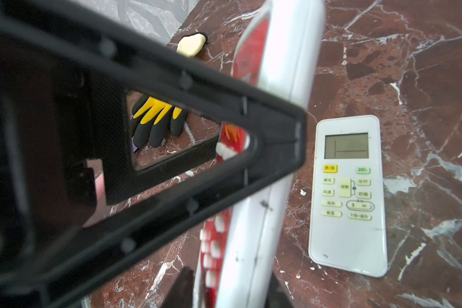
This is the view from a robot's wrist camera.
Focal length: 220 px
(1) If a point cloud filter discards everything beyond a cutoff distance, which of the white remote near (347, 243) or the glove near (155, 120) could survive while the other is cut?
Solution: The white remote
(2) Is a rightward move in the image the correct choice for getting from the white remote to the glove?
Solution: No
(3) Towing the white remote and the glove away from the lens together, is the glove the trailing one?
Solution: No
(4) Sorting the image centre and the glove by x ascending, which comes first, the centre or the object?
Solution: The object
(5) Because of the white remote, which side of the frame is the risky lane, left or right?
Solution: Right
